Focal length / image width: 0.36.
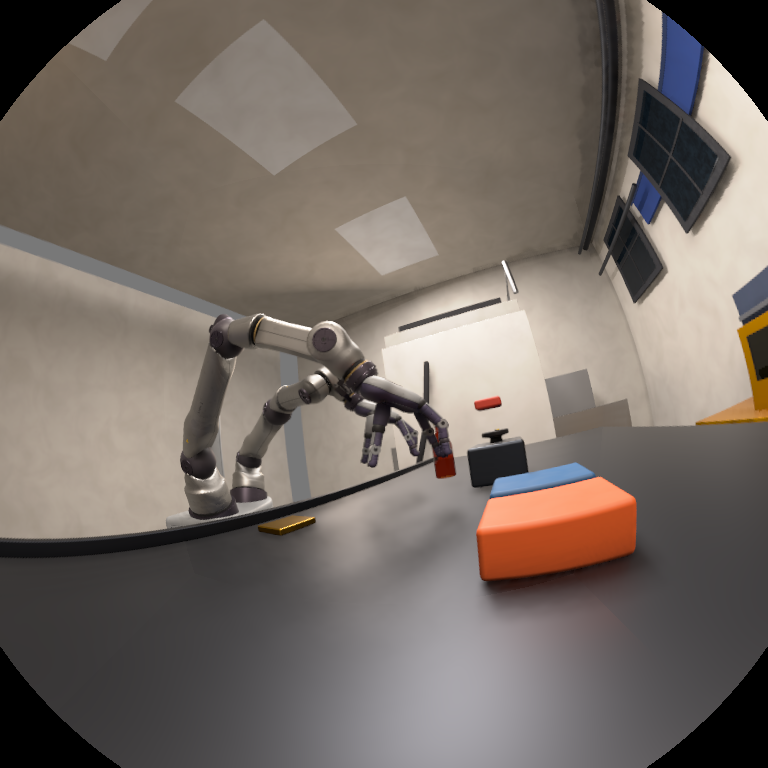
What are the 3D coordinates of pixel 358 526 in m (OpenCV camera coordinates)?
(-0.041, 0.228, 0.407)

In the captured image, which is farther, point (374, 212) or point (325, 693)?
point (374, 212)

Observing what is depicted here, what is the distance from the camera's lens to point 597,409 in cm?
216.0

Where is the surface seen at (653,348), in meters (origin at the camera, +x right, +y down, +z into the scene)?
(3.013, -0.397, 2.084)

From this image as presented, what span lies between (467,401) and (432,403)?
0.260 metres

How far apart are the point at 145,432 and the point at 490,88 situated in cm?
471.8

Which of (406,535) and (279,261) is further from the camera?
(279,261)

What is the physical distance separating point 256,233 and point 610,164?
3728 millimetres

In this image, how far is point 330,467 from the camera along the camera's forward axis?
4.209 m

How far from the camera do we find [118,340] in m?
2.290

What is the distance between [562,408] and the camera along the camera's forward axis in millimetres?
2394

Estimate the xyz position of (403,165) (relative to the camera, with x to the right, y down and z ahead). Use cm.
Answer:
(16.4, -183.4, 185.1)

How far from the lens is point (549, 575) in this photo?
152 millimetres

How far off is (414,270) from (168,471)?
13.452 feet

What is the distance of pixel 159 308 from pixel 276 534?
13.293 ft

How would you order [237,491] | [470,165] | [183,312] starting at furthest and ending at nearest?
1. [183,312]
2. [470,165]
3. [237,491]

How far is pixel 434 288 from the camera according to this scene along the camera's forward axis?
3.861m

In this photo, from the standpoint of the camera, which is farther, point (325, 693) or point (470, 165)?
point (470, 165)

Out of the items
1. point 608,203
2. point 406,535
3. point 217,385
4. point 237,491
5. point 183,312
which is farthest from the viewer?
point 183,312

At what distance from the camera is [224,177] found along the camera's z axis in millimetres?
1584

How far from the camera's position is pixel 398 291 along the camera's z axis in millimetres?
3963

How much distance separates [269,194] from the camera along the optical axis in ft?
6.276

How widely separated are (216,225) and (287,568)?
2.929 meters
